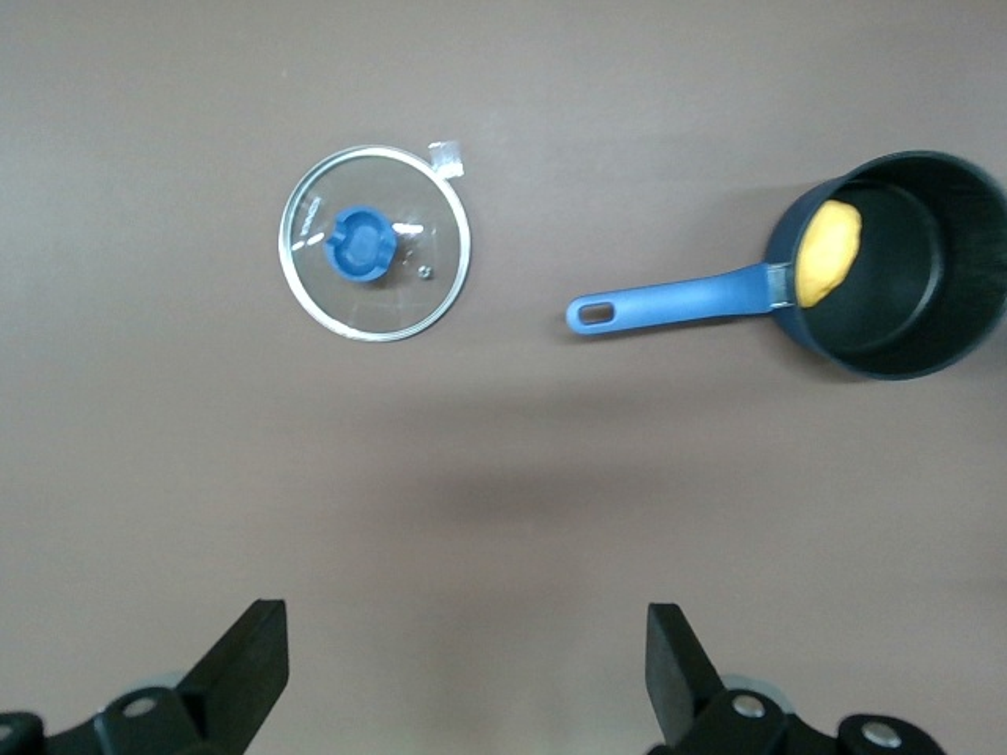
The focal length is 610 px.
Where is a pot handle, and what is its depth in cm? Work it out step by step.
Pixel: (752, 290)
Edge pixels: (567, 312), (784, 285)
Apparent size = √((784 - 567)² + (312 - 285)²) = 219 px
Real size ≈ 17.0 cm
Distance from the camera = focal length · real size / apparent size = 610 · 17.0 / 219 = 47.4 cm
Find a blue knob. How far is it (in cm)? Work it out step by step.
Pixel: (362, 243)
Edge pixels: (346, 279), (376, 211)
Apparent size = √((376 - 346)² + (279 - 211)²) = 74 px
Real size ≈ 6.1 cm
Distance from the camera = focal length · real size / apparent size = 610 · 6.1 / 74 = 50.3 cm
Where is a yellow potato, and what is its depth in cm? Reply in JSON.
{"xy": [829, 244], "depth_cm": 48.4}
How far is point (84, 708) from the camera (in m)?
0.66
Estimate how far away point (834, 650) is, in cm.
60.3
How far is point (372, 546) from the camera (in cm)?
60.6
